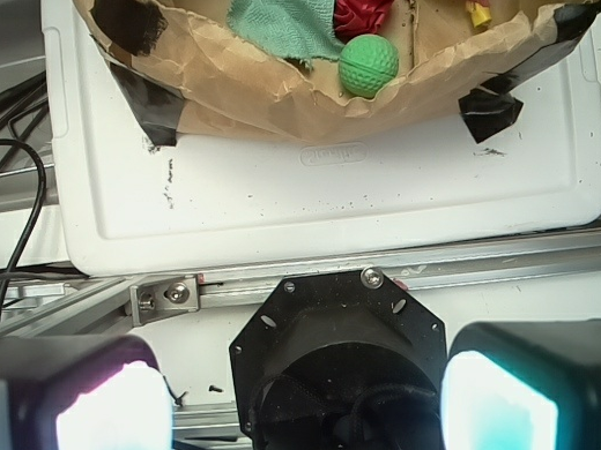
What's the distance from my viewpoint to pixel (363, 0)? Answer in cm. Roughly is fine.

24 cm

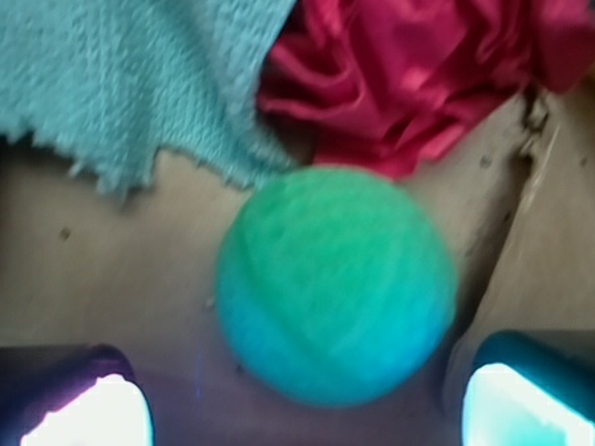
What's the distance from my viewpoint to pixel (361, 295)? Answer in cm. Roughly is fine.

6 cm

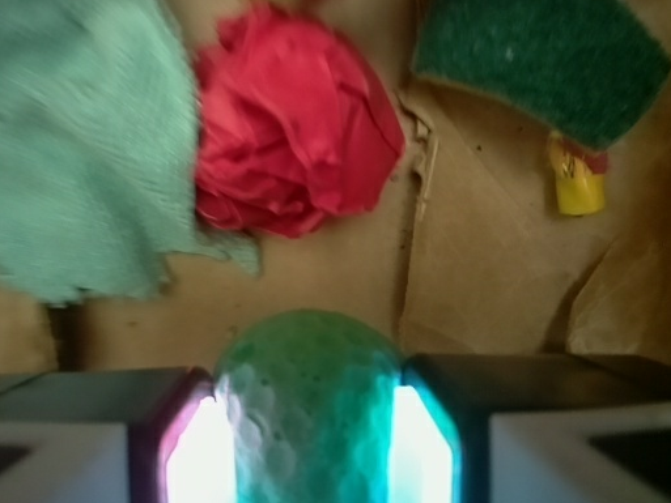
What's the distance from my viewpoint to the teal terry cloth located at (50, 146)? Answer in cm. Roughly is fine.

9 cm

